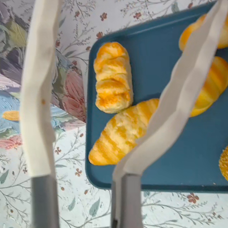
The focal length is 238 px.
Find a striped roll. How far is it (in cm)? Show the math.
Pixel: (113, 78)
Edges: (111, 42), (114, 112)
Span in the image = sqrt((114 - 111)**2 + (112 - 42)**2) = 70 px
Actual span ~ 11.2 cm
Depth = focal length * actual span / span in the image = 238 * 11.2 / 70 = 38.1 cm
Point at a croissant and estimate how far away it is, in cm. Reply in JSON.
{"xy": [120, 131], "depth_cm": 35.1}
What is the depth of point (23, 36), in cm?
34.3
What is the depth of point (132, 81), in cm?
41.5
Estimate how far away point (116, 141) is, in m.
0.36
